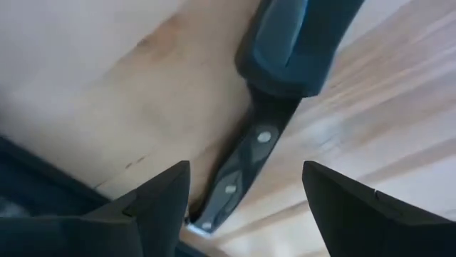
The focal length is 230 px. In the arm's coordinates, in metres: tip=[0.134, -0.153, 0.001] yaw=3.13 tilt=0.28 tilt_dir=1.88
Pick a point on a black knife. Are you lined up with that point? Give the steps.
Black knife: pixel (242, 168)
Going straight down, the gripper lands at: (247, 157)
Error right in the image ≈ -0.003 m
Error up in the image ≈ -0.009 m
Image right, in the arm's axes = (cos(yaw), sin(yaw)) = (cos(3.13), sin(3.13)) = (-1.000, 0.012)
Image up, in the arm's axes = (-sin(yaw), cos(yaw)) = (-0.012, -1.000)
Move = error right × image right + error up × image up = -0.003 × (-1.000, 0.012) + (-0.009) × (-0.012, -1.000) = (0.003, 0.009) m
Goal = tip + move = (0.134, -0.153) + (0.003, 0.009) = (0.137, -0.144) m
Length of the move = √(0.003² + 0.009²) = 0.009 m
Lined up (within 0.02 m)? 0.009 < 0.02, so yes
